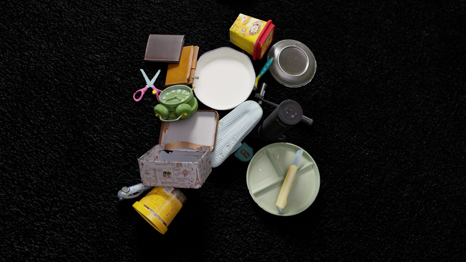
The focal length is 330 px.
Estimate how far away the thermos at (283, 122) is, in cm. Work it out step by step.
Edges: (263, 139), (298, 103)
Real span parallel to the image plane ≈ 14.8 cm
Span in pixels = √((298 - 263)² + (139 - 103)²) = 50 px
Depth = focal length · real span / span in pixels = 330 · 14.8 / 50 = 97.7 cm
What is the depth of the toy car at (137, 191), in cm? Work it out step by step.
Edges: (117, 195), (153, 186)
Real span parallel to the image plane ≈ 10.8 cm
Span in pixels = √((153 - 117)² + (195 - 186)²) = 37 px
Depth = focal length · real span / span in pixels = 330 · 10.8 / 37 = 96.3 cm
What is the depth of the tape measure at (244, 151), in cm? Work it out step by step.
Edges: (249, 146), (239, 160)
Real span parallel to the image plane ≈ 5.4 cm
Span in pixels = √((249 - 239)² + (160 - 146)²) = 17 px
Depth = focal length · real span / span in pixels = 330 · 5.4 / 17 = 104.8 cm
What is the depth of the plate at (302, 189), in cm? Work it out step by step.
Edges: (246, 179), (320, 179)
Real span parallel to the image plane ≈ 23.0 cm
Span in pixels = 320 - 246 = 74 px
Depth = focal length · real span / span in pixels = 330 · 23.0 / 74 = 102.6 cm
